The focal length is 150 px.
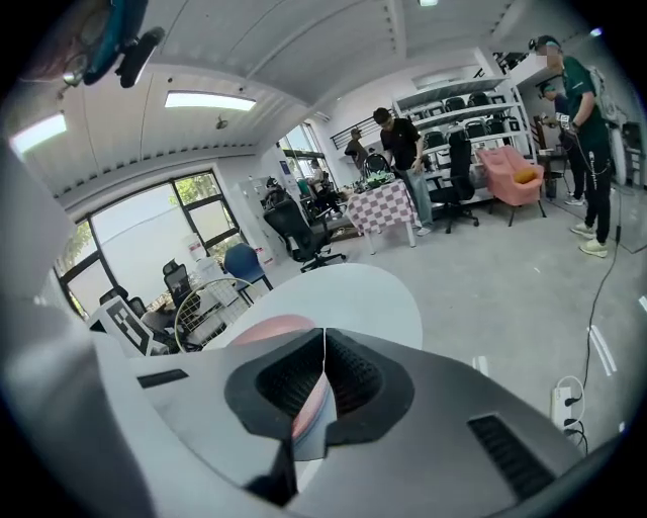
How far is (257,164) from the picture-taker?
3.21m

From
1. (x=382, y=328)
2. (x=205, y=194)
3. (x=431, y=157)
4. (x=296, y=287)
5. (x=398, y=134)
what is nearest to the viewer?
(x=382, y=328)

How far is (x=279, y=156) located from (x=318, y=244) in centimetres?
365.9

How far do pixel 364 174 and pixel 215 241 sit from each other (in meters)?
2.89

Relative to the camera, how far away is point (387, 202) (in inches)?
57.79

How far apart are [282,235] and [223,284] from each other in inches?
56.14

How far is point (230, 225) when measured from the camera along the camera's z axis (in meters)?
2.93

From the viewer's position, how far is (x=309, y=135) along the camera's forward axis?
196.78 inches

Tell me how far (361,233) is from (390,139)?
1.14 m

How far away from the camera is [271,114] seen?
2216mm

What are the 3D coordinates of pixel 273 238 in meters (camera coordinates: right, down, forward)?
(-1.051, -0.309, 2.951)

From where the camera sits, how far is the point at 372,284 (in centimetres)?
34.0

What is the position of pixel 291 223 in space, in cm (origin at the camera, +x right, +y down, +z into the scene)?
(-34.8, -30.9, 150.3)

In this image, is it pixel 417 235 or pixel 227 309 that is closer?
pixel 417 235

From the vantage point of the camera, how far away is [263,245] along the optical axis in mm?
2894

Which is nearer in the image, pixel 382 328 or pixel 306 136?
pixel 382 328

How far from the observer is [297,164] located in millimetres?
4543

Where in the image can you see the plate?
[266, 331]
